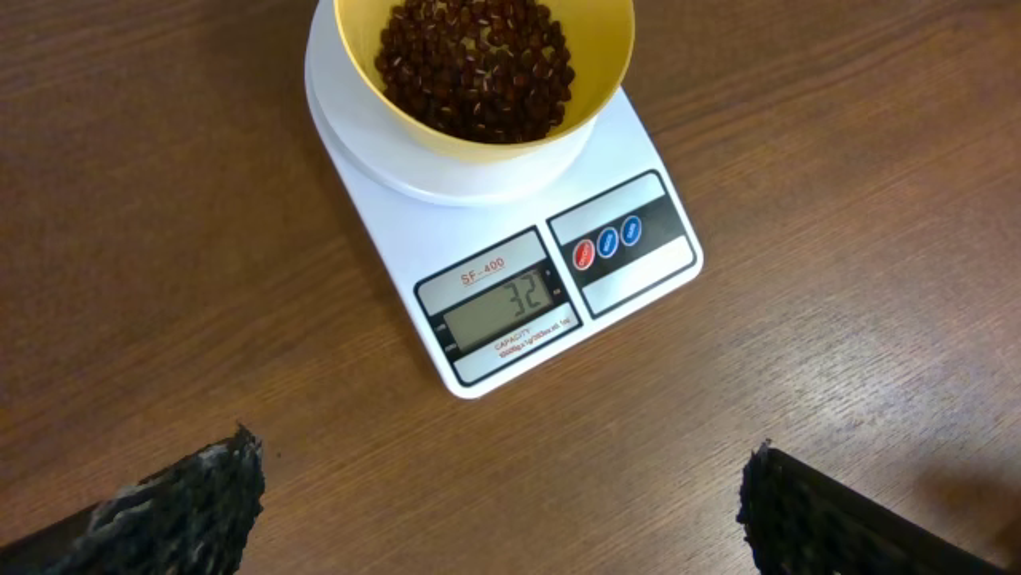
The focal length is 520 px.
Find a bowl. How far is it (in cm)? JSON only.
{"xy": [603, 40], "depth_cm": 22.8}
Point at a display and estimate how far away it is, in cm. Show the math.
Location: (508, 304)
Edges: (452, 332), (545, 286)
Apparent size = sqrt((545 - 452)**2 + (332 - 286)**2) = 104 px
True size ~ 5.1 cm
Depth = focal length * true size / apparent size = 520 * 5.1 / 104 = 25.5 cm
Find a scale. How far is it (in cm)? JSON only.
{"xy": [533, 245], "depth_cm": 25.7}
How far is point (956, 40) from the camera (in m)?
0.35
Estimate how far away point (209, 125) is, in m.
0.26
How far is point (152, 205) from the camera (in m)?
0.25
